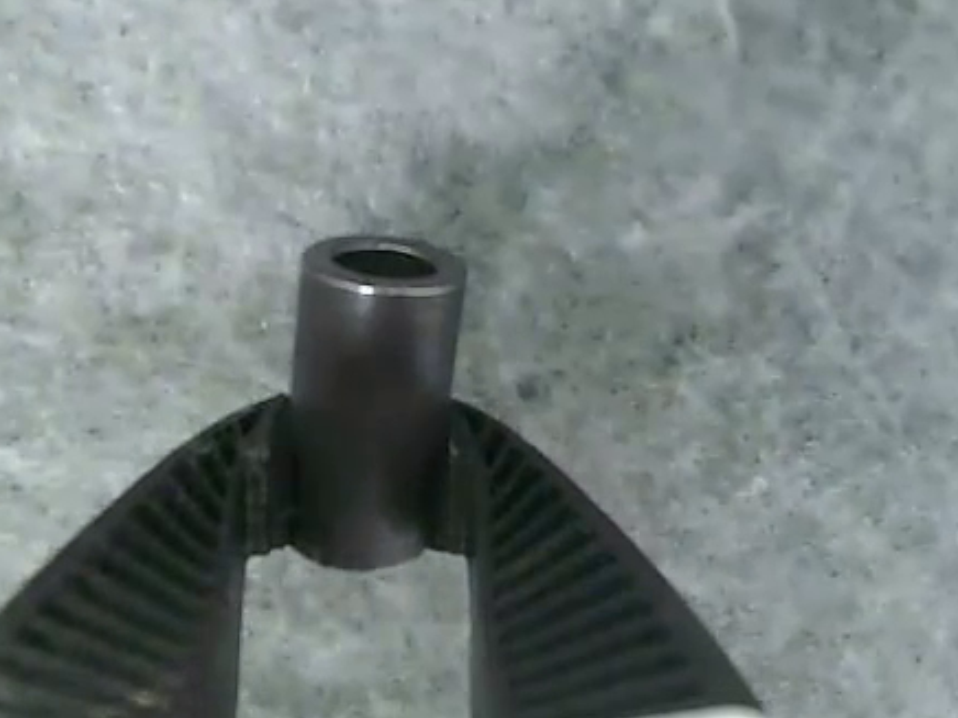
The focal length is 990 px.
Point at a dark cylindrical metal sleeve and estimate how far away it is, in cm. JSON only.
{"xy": [379, 297], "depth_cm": 10.9}
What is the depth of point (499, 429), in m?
0.121
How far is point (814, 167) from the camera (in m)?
0.136
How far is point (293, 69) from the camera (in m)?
0.129
